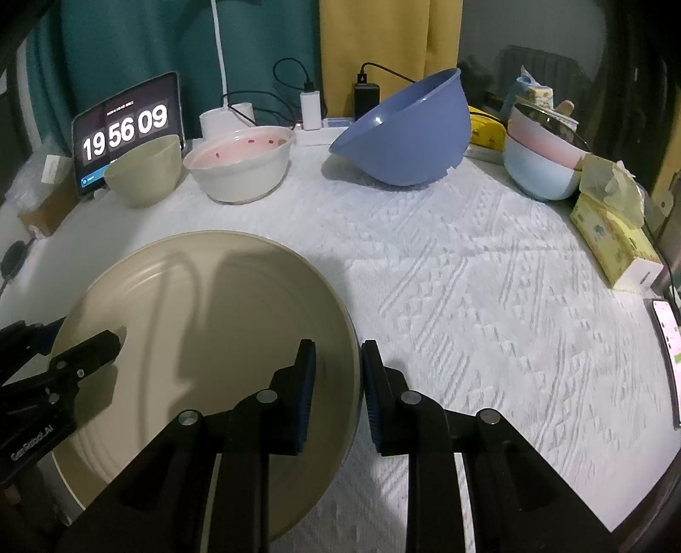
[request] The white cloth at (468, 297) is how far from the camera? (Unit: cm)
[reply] 16.9
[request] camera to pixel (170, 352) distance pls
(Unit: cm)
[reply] 13.9
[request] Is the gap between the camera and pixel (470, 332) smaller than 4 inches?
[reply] no
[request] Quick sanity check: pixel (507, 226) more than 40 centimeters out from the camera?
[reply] no
